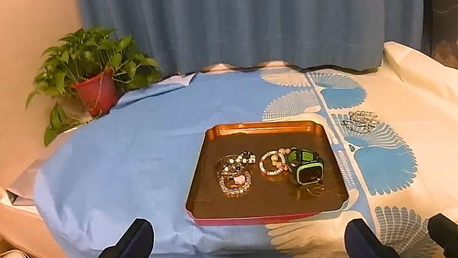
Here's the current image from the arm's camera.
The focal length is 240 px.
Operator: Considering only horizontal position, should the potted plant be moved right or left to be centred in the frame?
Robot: right
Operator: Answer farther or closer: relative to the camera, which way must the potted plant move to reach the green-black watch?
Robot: closer
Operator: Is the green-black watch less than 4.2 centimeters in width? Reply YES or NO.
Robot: NO
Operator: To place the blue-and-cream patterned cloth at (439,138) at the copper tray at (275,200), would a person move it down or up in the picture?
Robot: down
